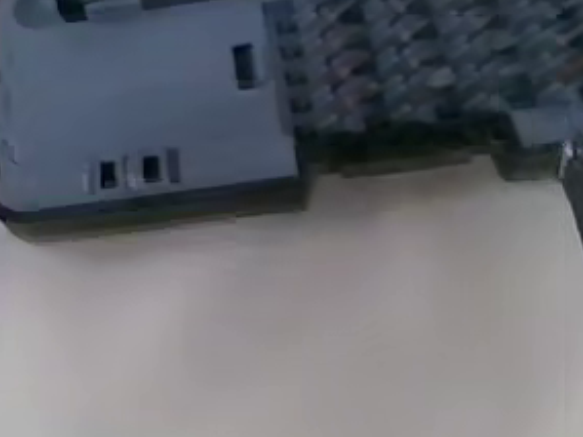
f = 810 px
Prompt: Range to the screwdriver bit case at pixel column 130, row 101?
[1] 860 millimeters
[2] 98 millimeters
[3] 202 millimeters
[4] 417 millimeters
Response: 3

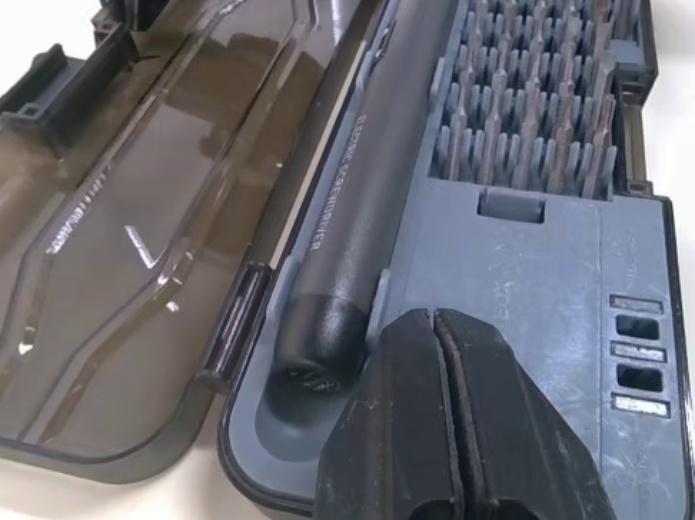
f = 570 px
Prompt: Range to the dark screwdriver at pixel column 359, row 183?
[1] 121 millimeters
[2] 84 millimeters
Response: 1

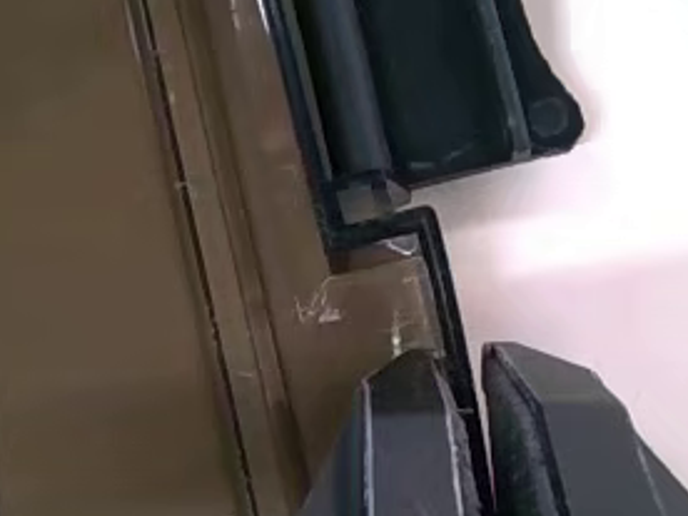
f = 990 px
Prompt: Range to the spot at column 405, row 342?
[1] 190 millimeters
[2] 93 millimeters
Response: 2

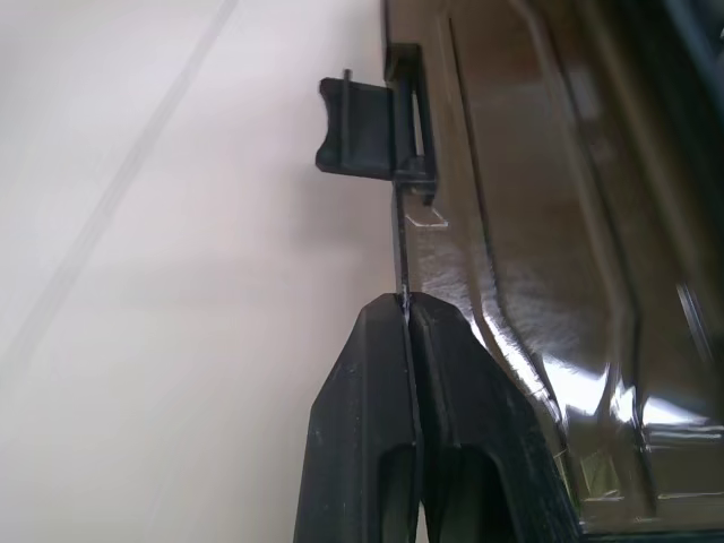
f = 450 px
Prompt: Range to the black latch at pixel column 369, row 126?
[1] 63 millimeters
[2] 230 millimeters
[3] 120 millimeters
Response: 3

